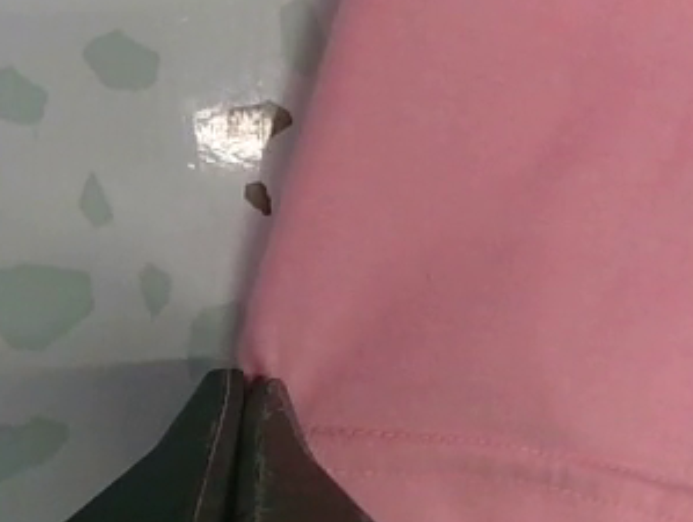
What is the direct line distance between pixel <657, 15> and pixel <26, 240>, in m?

0.110 metres

How far off is pixel <543, 465> from whoever took this picture, in m?

0.178 metres

How much distance lies between pixel <346, 416> and pixel <365, 488>, point to point, in m?

0.015 metres

Based on this photo, what's the distance between pixel <61, 328> and pixel <177, 281>, in m?

0.019 metres

Depth to pixel <177, 281>, please. I need it in m.

0.144 metres

From this vantage point, how far off is pixel <365, 488>, in m?

0.165 metres

